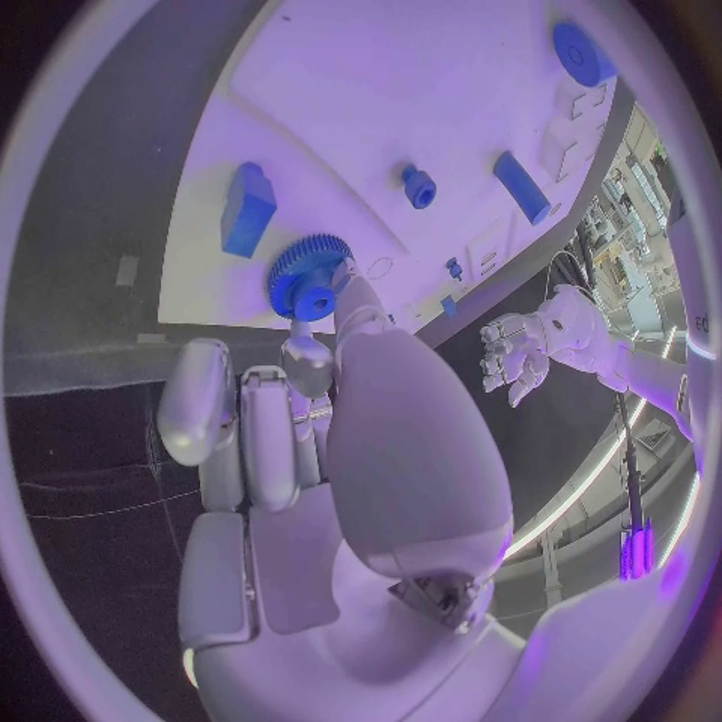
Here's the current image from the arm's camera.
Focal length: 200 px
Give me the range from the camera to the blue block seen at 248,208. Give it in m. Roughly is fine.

That's 0.05 m.

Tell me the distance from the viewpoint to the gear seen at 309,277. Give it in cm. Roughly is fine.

Estimated at 11 cm.

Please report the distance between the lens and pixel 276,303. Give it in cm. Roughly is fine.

Looks like 11 cm.

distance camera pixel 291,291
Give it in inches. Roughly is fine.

Approximately 5 in.

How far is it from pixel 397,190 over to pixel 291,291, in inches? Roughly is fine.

Straight line: 3 in.

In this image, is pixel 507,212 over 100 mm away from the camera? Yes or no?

yes

